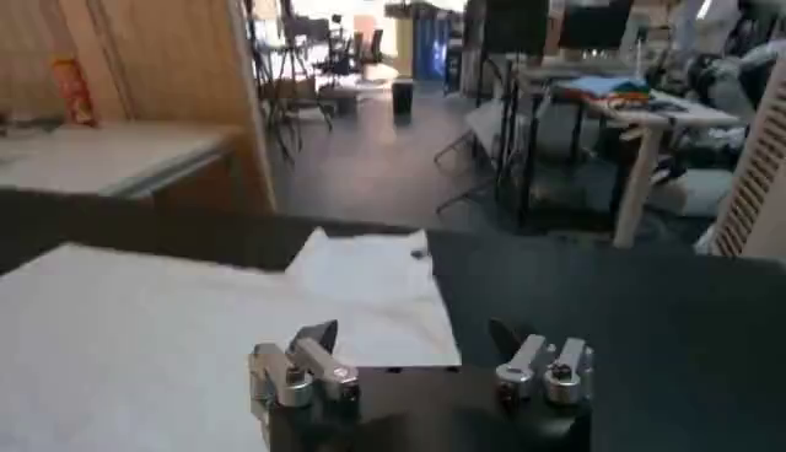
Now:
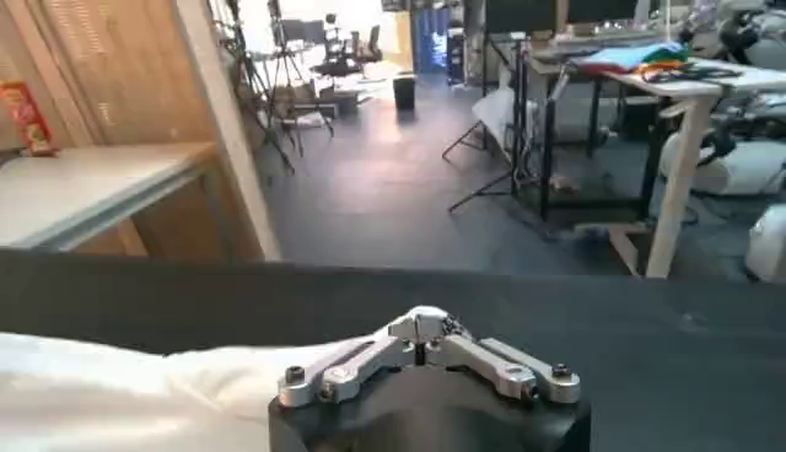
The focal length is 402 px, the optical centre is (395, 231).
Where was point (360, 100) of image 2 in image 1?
[359, 100]
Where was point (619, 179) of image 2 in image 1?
[591, 194]
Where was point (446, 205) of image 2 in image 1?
[434, 205]
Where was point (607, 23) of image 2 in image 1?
[594, 52]
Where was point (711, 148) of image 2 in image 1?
[667, 170]
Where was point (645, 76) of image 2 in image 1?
[610, 104]
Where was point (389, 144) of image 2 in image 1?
[385, 144]
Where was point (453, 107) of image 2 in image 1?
[447, 115]
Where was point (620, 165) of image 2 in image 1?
[594, 181]
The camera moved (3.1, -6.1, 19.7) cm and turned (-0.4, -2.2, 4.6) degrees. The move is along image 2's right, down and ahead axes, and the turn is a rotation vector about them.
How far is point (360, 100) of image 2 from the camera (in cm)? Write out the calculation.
Match in image 1: (359, 100)
Lens distortion: small
Without the rotation = (359, 100) rotated by (0.4, 2.2, -4.6) degrees = (364, 100)
Shift in x = 364 − 360 = 4 px, too small to triangulate
Depth ≈ 604.7 cm
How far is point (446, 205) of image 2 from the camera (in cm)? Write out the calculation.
Match in image 1: (434, 205)
Lens distortion: small
Without the rotation = (434, 205) rotated by (0.4, 2.2, -4.6) degrees = (447, 198)
Shift in y = 198 − 205 = -7 px, too small to triangulate
Depth ≈ 258.1 cm
